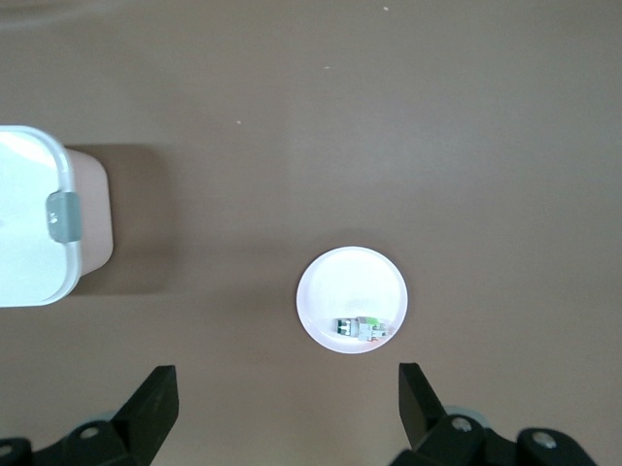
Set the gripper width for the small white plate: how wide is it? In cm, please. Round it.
18 centimetres
